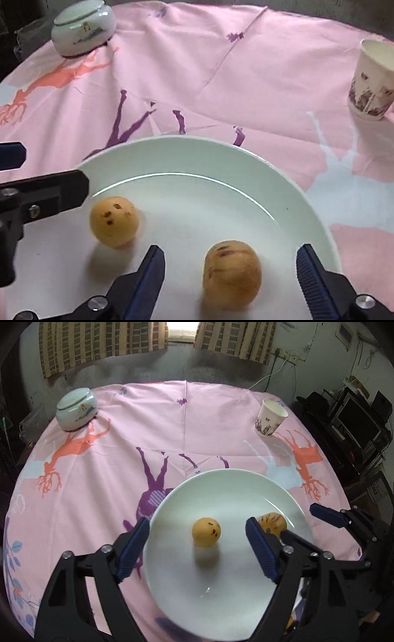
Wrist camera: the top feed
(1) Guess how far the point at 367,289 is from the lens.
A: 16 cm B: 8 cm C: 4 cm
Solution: A
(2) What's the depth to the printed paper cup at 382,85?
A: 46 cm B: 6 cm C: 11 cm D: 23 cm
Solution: D
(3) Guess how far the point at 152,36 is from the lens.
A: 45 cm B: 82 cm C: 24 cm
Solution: A
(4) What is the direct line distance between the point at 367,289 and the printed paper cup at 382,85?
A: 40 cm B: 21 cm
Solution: B
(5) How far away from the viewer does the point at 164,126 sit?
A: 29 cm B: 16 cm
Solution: A
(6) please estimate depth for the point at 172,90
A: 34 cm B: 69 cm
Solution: A
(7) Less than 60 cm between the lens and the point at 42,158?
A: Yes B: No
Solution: A
